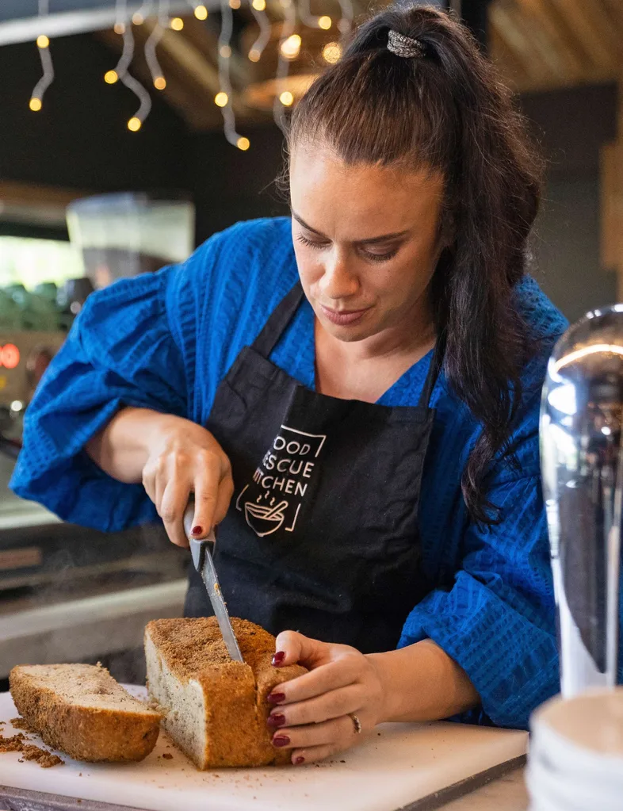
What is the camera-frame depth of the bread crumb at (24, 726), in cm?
115.9
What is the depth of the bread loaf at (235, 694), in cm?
104.1
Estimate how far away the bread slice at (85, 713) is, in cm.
102.9
